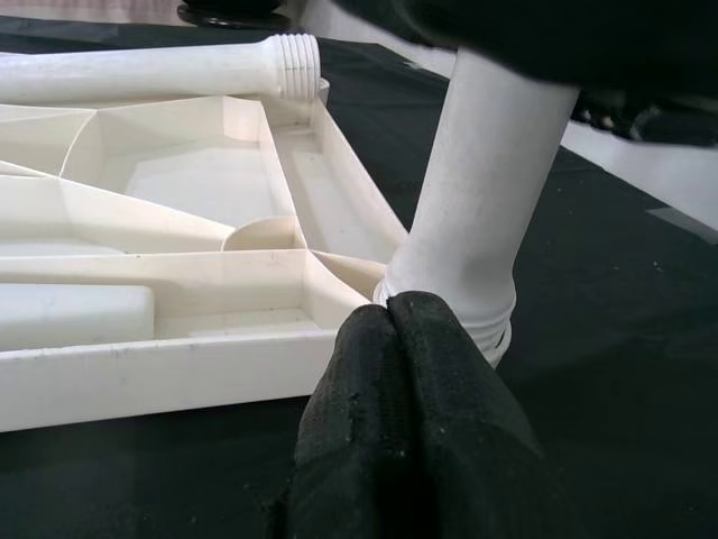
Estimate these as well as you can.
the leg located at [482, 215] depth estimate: 138 millimeters.
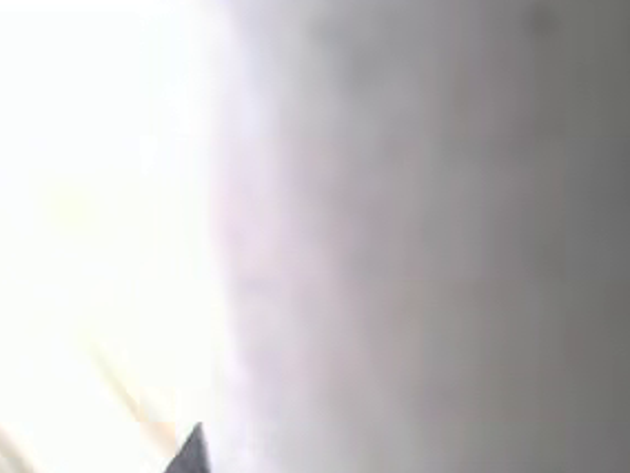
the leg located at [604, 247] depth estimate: 45 millimeters.
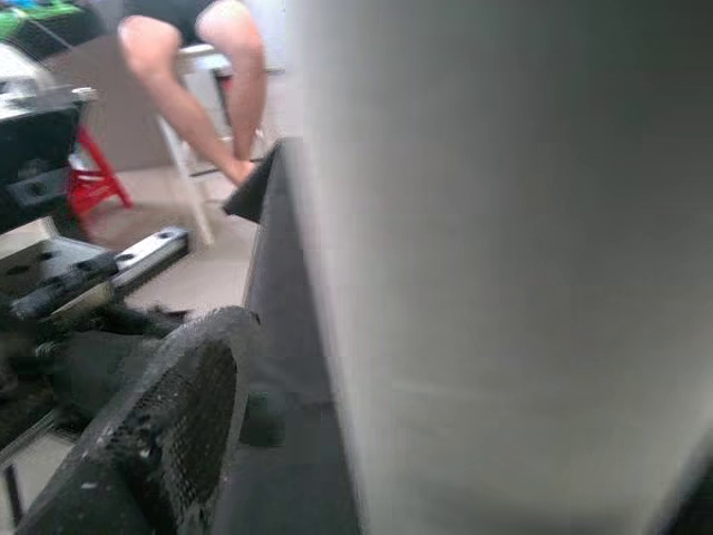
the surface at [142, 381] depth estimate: 69 millimeters.
